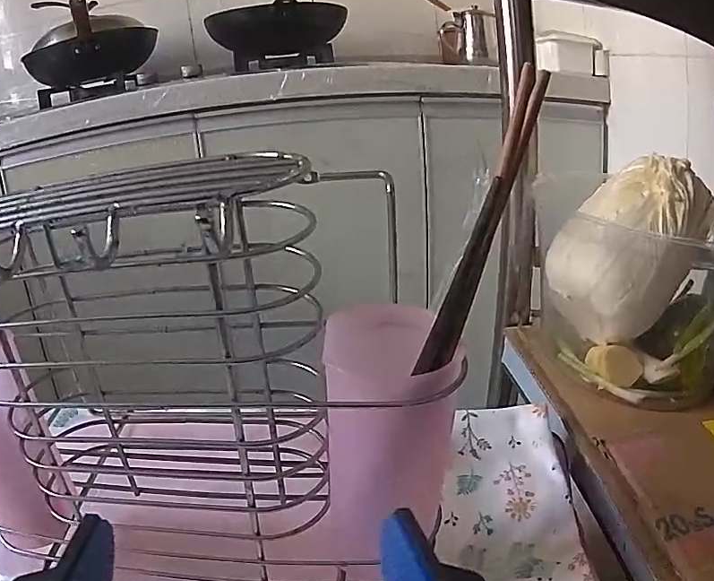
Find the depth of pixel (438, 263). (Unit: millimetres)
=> 1048
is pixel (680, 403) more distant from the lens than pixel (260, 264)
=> no
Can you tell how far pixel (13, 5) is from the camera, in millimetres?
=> 1213
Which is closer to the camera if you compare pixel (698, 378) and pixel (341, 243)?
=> pixel (698, 378)
